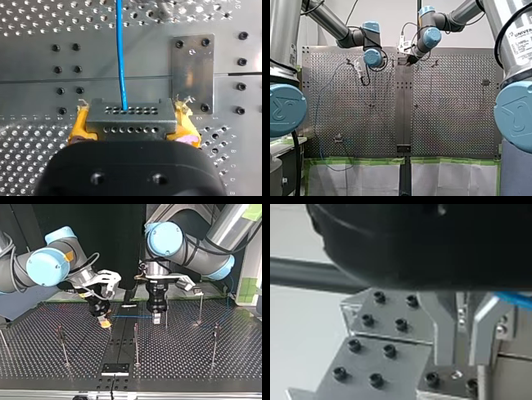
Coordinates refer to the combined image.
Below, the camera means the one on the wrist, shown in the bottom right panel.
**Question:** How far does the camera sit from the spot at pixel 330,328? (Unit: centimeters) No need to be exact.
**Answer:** 150

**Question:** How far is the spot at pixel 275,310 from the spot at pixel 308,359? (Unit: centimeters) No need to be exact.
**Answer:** 25

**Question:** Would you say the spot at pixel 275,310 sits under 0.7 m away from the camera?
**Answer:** no

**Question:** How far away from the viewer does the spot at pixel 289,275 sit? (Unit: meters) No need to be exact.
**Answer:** 0.54

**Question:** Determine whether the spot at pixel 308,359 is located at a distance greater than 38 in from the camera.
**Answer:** yes

